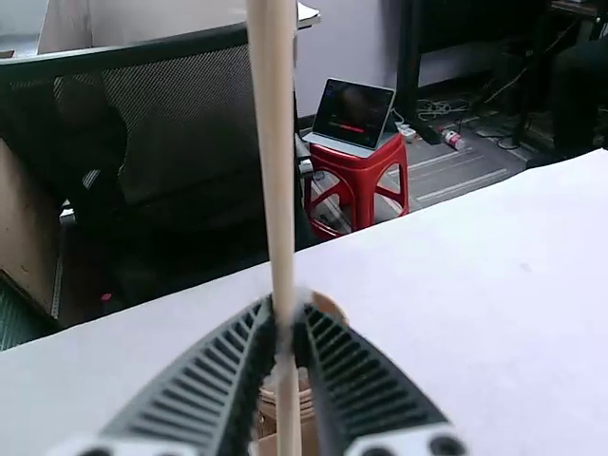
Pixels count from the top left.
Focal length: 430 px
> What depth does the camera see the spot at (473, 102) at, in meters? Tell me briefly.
Approximately 2.304 meters.
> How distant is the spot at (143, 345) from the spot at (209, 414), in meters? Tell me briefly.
About 0.415 meters apart.
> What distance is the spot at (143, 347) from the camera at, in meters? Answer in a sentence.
The camera is 0.464 meters from the spot at (143, 347).
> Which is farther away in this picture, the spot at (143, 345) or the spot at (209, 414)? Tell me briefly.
Probably the spot at (143, 345).
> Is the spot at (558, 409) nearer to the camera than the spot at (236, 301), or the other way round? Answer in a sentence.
The spot at (558, 409) is closer.
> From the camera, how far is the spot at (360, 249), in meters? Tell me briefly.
0.525 meters, roughly.
